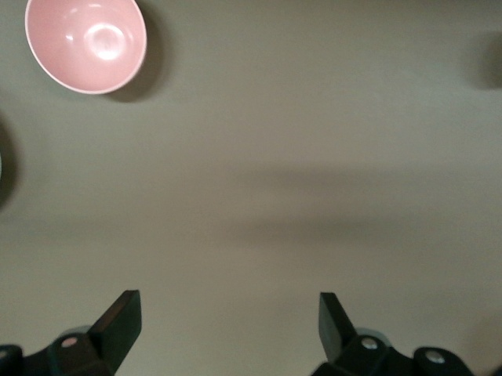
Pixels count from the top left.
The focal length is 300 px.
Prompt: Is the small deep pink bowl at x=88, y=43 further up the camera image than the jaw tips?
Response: yes

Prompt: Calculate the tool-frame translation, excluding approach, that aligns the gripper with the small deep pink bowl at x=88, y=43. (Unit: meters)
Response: left by 0.204, up by 0.224

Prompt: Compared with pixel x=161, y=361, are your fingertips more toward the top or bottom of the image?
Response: top

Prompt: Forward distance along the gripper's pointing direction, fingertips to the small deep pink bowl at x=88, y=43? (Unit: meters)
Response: 0.262

